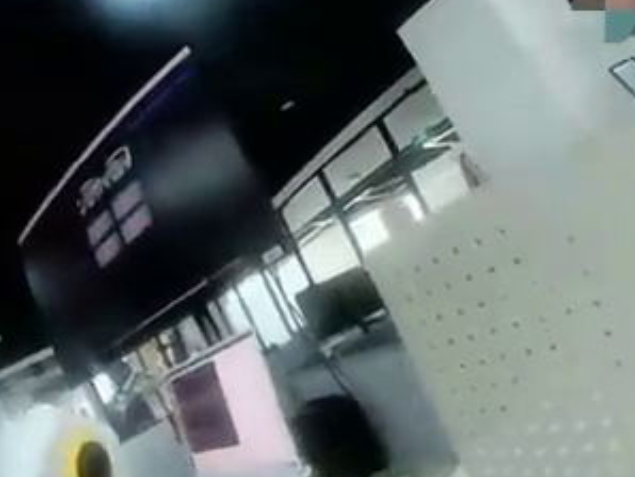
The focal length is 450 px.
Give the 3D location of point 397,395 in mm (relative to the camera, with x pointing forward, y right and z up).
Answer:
(2396, 447, -874)

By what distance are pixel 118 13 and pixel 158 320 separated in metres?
2.05

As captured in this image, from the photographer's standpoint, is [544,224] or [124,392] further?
[124,392]

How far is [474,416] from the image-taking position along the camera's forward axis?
1.323 ft

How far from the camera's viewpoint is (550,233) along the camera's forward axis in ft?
0.98

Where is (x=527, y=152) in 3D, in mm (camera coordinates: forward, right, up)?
(2481, 1240, 556)

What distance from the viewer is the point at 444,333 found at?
406 mm

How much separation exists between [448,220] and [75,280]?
26.88 inches

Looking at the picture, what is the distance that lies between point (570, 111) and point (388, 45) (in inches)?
59.47

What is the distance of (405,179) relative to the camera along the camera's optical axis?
13.965 ft

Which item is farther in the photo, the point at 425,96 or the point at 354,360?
the point at 425,96

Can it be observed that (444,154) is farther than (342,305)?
Yes

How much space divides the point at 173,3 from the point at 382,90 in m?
2.29

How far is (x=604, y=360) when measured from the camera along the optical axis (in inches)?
11.16

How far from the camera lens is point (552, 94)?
229.0cm

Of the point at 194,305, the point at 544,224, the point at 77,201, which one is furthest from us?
the point at 77,201

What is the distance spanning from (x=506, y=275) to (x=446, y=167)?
146.74 inches

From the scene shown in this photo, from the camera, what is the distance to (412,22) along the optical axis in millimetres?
2861

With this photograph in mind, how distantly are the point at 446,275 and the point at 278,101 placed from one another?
11.113 ft

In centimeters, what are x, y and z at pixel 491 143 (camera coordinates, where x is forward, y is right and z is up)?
(265.4, 107.0, 62.4)

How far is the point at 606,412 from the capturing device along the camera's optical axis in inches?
11.33

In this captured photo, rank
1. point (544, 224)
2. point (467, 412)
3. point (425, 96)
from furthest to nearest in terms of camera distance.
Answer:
point (425, 96) → point (467, 412) → point (544, 224)

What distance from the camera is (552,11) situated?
2264mm
